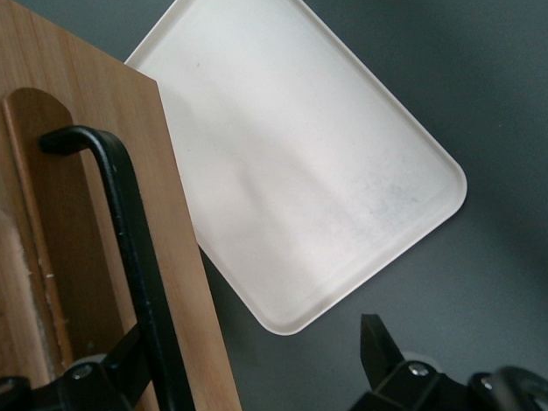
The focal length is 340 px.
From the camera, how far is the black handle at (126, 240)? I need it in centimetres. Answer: 11.9 cm
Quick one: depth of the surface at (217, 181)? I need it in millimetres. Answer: 400 mm
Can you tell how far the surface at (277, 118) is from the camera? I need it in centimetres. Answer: 37.4 cm
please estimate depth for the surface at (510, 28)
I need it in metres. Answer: 0.303 m
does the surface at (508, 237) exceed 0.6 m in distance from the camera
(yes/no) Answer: no
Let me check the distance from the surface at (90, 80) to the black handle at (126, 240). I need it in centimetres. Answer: 10.4 cm
